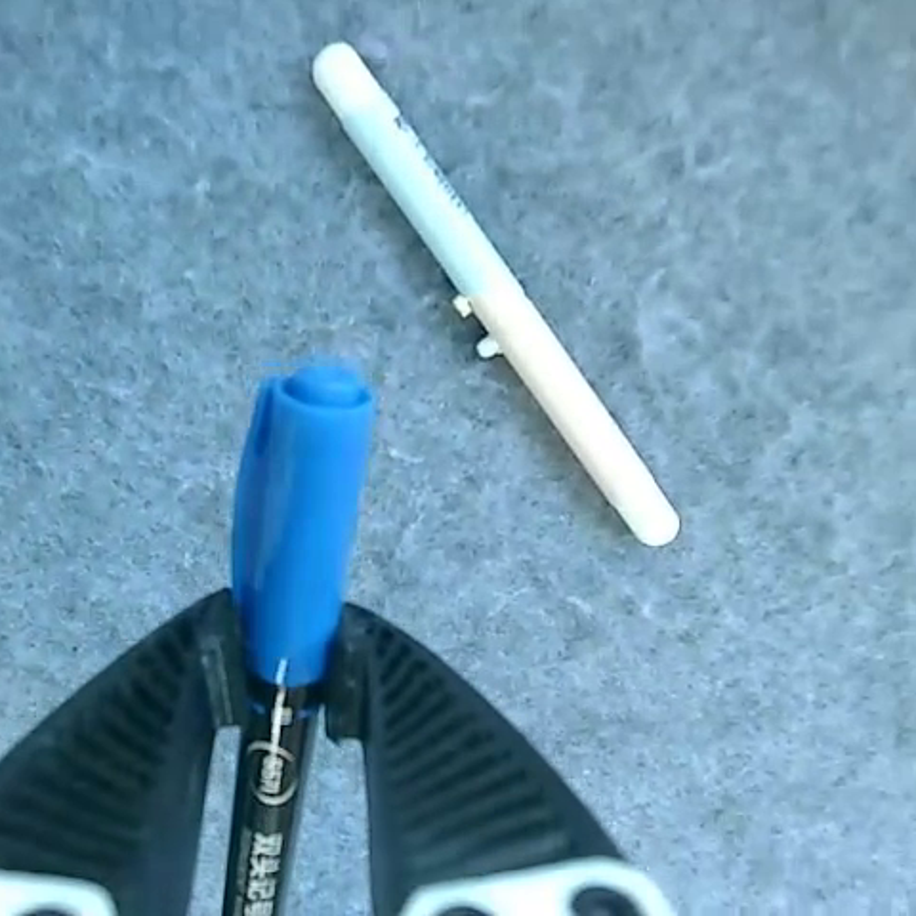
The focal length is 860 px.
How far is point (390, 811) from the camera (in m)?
0.09
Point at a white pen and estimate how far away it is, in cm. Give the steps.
Location: (491, 294)
Opposite edges: (317, 56), (658, 546)
Size in the image = sqrt((658 - 317)^2 + (546 - 56)^2) = 597 px
Physical size: about 14.2 cm
Distance from the camera = focal length * physical size / size in the image = 860 * 14.2 / 597 = 20.5 cm
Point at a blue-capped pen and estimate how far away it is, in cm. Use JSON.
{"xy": [300, 516], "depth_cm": 10.4}
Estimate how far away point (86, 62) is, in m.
0.20
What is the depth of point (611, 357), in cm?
21.3
